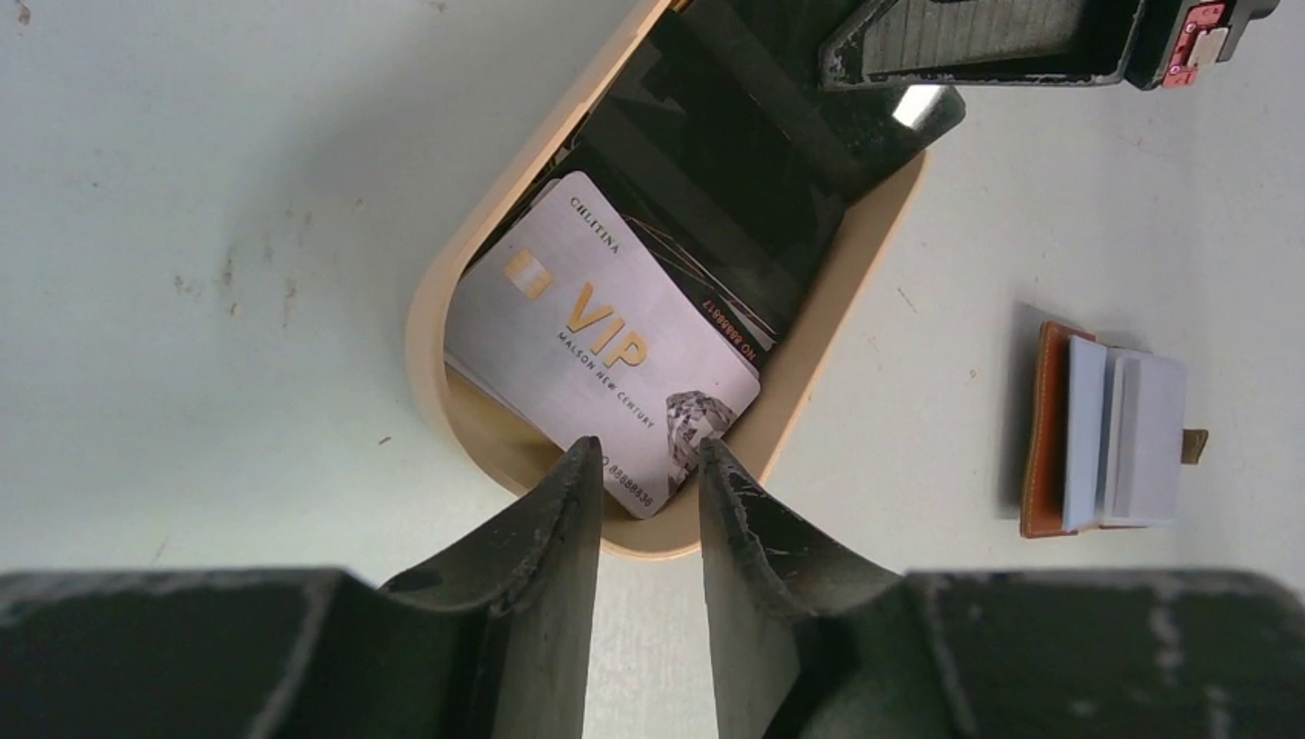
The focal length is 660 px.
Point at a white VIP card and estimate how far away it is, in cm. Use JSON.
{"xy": [577, 334], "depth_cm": 17.5}
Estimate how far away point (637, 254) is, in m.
0.18
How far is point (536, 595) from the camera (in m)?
0.07
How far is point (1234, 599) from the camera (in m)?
0.03
